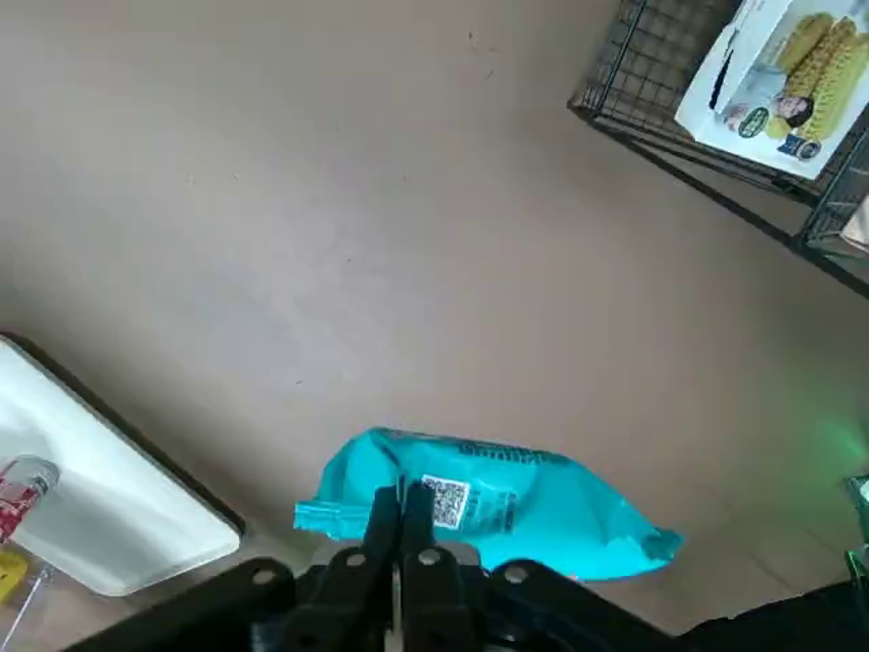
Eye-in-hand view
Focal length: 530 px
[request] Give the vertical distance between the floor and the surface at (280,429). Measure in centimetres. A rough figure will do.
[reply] 0 centimeters.
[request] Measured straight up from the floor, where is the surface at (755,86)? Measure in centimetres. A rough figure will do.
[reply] 6 centimeters.
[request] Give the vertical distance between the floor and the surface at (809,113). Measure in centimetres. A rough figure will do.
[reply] 6 centimeters.
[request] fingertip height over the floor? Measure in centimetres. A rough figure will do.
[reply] 31 centimeters.
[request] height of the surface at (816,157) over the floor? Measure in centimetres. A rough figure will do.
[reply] 5 centimeters.
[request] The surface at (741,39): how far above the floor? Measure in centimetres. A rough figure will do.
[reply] 5 centimeters.
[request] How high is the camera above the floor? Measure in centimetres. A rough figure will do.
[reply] 41 centimeters.
